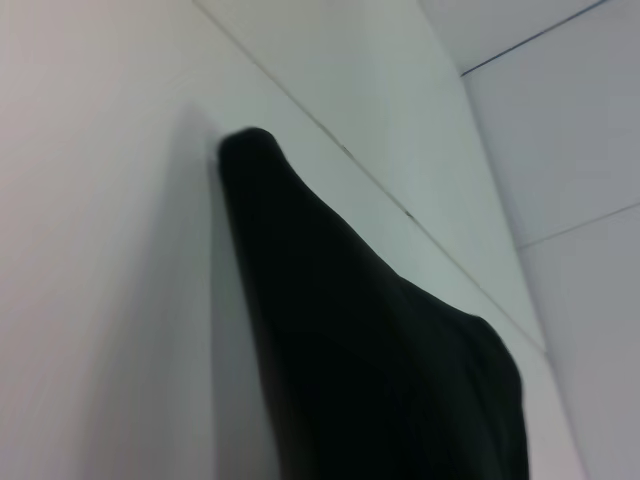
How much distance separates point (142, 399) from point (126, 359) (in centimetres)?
1.3

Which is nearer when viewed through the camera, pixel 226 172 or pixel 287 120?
pixel 226 172

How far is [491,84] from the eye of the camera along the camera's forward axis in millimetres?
1065

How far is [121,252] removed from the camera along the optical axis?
20.0 cm

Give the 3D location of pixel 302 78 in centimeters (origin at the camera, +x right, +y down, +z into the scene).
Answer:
(-0.7, -11.2, 41.1)

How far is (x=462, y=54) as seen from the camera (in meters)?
1.07

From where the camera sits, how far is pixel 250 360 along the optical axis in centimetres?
23.6

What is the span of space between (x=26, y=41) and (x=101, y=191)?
5.4 centimetres

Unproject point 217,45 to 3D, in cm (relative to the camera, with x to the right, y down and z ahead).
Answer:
(-5.0, -10.4, 32.1)

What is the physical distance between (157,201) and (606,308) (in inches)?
30.19

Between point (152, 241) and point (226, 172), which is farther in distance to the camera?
point (226, 172)

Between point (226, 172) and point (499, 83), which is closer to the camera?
point (226, 172)

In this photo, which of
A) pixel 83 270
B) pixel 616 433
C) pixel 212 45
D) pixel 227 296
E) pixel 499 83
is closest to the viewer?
pixel 83 270

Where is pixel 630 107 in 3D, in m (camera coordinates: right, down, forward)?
(0.473, -0.203, 0.916)

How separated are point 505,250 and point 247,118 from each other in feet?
2.08

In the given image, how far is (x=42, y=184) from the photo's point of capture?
18.3cm

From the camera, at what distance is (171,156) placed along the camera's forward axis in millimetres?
246

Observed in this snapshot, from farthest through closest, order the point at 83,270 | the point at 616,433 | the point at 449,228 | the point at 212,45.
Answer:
1. the point at 616,433
2. the point at 449,228
3. the point at 212,45
4. the point at 83,270

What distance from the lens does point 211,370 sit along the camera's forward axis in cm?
21.6

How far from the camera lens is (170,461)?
0.18 metres

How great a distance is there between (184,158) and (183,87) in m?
0.04

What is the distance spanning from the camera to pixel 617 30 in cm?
96.9
